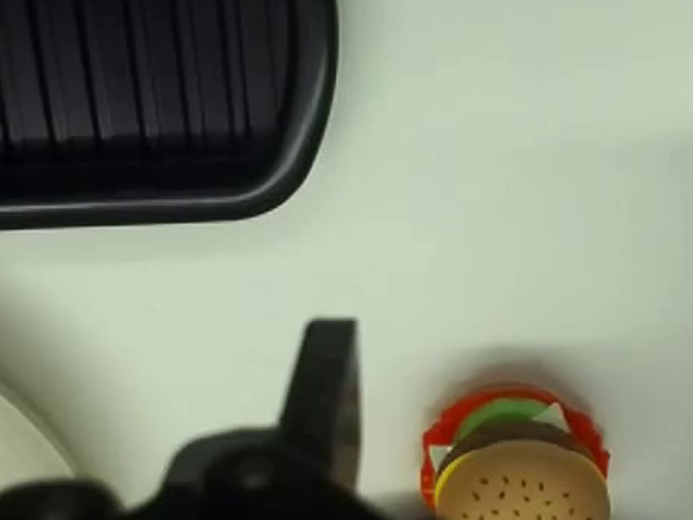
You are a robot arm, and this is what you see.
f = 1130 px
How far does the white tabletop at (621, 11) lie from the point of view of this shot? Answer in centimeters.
Somewhere near 41.3 cm.
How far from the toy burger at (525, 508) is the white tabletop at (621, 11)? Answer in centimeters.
Around 19.2 cm.
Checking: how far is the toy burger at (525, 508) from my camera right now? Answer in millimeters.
That's 432 mm.
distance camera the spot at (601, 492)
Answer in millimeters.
That's 439 mm.
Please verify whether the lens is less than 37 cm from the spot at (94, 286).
no
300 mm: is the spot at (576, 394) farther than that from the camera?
yes
